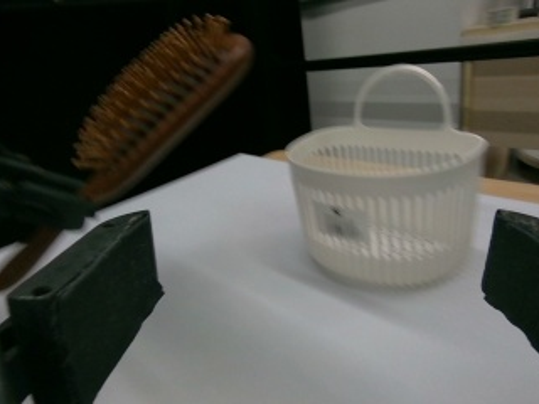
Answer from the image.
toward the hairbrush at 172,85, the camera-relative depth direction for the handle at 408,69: closer
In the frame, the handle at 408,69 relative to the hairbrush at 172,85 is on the right.
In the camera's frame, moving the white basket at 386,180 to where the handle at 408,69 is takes 0.036 metres right, 0.097 metres up and 0.063 metres forward.
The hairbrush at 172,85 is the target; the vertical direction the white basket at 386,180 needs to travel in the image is up.
